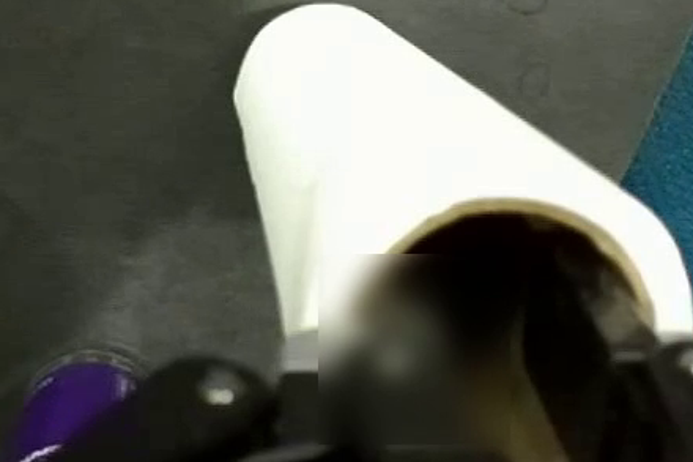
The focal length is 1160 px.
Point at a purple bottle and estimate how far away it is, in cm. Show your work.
Pixel: (82, 383)
Edges: (9, 443), (121, 353)
Size in the image = √((121 − 9)² + (443 − 353)²) = 144 px
Physical size ≈ 5.0 cm
Depth = focal length × physical size ÷ size in the image = 1160 × 5.0 ÷ 144 = 40.3 cm
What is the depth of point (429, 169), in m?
0.159
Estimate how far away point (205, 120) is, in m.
0.373
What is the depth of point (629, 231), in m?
0.151
